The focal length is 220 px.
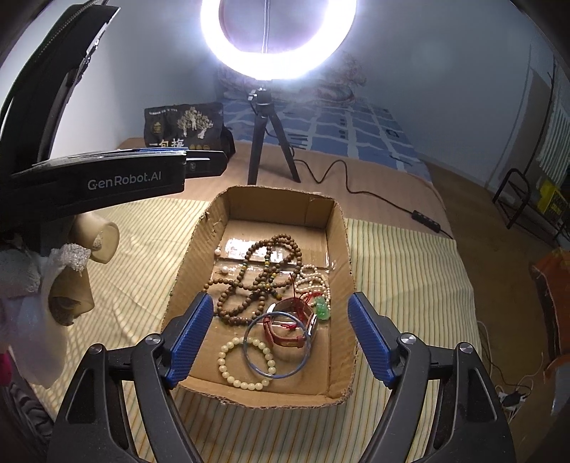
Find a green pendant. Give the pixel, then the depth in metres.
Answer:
(321,308), 0.243 metres

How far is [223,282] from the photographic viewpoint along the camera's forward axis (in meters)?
0.25

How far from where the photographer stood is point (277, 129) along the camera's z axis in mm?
357

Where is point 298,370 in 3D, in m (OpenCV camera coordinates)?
(0.017, 0.127, 0.180)

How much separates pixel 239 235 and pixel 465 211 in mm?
1402

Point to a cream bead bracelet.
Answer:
(246, 363)

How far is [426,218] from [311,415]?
400 mm

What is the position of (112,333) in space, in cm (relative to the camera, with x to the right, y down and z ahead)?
(-21.9, 12.6, 20.3)

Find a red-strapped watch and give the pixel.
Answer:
(285,335)

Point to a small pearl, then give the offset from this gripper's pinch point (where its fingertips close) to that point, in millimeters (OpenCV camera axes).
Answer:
(217,252), offset (-86, -16, 158)

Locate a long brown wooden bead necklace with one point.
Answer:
(249, 281)

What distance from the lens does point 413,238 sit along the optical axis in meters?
0.34

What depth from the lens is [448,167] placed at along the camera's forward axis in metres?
1.32

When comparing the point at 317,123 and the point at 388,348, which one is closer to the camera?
the point at 388,348

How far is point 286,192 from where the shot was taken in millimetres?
304

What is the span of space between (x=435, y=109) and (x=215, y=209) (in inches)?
65.68

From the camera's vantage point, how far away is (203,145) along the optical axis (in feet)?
1.42

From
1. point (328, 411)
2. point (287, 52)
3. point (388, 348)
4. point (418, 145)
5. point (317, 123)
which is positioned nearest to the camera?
point (388, 348)

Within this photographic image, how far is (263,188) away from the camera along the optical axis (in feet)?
0.99

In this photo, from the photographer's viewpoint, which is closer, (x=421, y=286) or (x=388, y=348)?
(x=388, y=348)

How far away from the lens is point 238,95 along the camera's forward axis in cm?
96.3

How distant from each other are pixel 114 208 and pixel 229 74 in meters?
0.93

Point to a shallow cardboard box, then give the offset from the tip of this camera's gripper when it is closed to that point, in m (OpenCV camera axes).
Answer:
(338, 249), offset (0.071, -0.021, 0.135)
